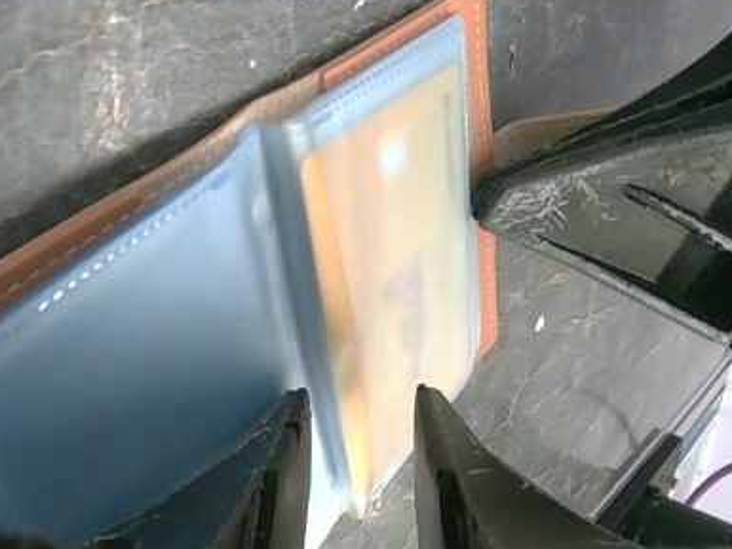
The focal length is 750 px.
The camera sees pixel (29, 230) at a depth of 100 millimetres.
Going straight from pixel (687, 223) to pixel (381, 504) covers 110 millimetres.
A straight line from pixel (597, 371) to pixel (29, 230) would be 293 millimetres long.
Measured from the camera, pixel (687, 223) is 188 millimetres away.
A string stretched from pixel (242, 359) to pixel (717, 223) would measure 135 millimetres.
